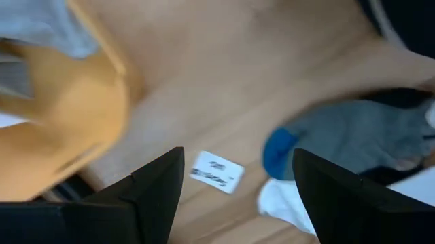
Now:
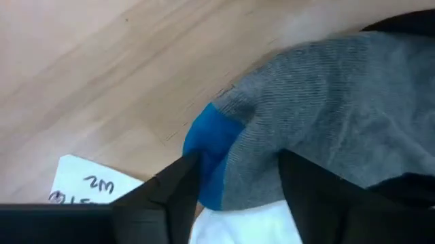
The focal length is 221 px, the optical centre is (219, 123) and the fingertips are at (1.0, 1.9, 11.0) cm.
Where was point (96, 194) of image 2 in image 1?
[215, 171]
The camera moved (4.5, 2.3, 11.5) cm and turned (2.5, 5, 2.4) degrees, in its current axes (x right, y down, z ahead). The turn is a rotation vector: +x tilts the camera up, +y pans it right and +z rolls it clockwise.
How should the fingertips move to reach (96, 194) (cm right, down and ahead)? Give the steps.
In image 1: (215, 171)
Lens distortion: small
Corrected for the turn = (215, 171) rotated by (-2.5, -5, -2.4) degrees = (198, 182)
Parallax in x = 198 − 96 = 102 px
Pixels from centre = 198 − 219 = -21 px
Depth = (focal length × move right − pixels from centre × move ahead) / parallax = (221 × 4.5 − (-21) × 11.5) / 102 = (994.5 − (-241.5)) / 102 = 1236 / 102 = 12.1 cm
Right of the camera = (x − centre x) × depth / focal length = (96 − 219) × 12.1 / 221 = -6.7 cm
Down from the camera = (y − centre y) × depth / focal length = (194 − 123) × 12.1 / 221 = 3.9 cm
Offset = (right, down, depth) − fingertips = (-6.7, 3.9, 12.1) − (1.0, 1.9, 11.0) = (-7.7, 2.0, 1.1) cm
Between the fingers? no
